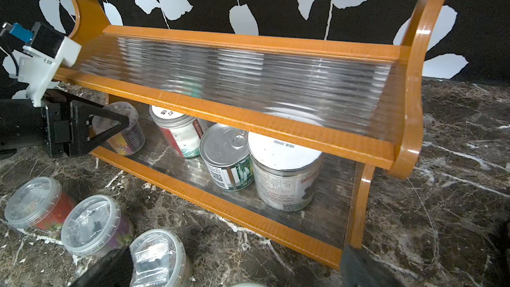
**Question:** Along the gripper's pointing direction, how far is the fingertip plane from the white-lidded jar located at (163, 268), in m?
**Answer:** 0.083 m more.

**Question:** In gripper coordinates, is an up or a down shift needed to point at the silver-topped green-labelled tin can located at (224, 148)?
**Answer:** The gripper should go down.

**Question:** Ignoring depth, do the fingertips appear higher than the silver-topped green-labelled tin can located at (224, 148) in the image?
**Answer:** No.

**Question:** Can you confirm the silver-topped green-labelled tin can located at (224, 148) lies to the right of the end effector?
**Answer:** no

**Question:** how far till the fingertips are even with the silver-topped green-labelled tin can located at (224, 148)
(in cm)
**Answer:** 19.2 cm from the fingertips.

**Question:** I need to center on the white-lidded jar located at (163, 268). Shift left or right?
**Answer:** My answer: left.

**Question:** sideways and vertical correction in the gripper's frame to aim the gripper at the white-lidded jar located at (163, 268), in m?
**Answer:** It's 0.075 m left and 0.135 m down.

